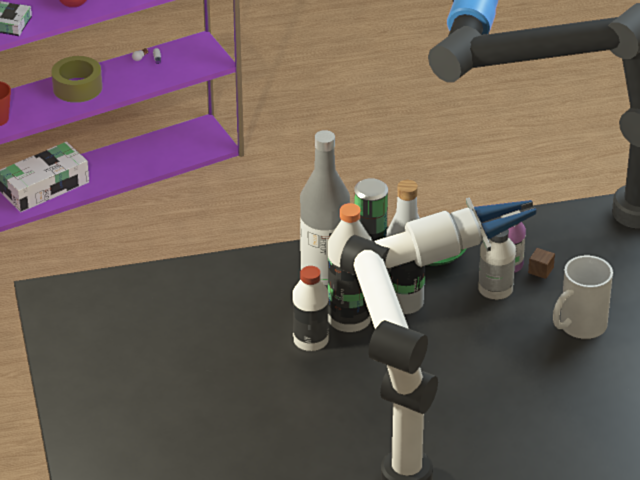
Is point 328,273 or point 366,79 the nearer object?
point 328,273

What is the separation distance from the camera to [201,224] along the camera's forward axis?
514.5 cm

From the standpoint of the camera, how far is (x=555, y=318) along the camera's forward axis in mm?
3521

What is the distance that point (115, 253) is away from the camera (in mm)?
5070

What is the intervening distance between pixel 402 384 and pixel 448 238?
1.048 feet

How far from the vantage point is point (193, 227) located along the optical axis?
513.7cm

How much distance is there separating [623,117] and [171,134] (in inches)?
74.97

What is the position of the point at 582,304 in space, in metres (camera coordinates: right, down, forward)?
(0.398, 0.098, 3.524)

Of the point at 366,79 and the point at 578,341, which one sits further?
the point at 366,79

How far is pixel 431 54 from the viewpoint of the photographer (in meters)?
3.60

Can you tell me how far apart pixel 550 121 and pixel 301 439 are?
2.18 metres

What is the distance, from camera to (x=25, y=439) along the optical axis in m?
4.63

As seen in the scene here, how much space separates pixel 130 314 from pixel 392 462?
1.781ft

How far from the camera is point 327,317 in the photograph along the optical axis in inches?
138.92

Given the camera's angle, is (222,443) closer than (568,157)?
Yes

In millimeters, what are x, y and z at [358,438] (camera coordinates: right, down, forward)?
(56, 291, 3403)

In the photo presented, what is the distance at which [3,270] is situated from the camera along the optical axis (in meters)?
5.03
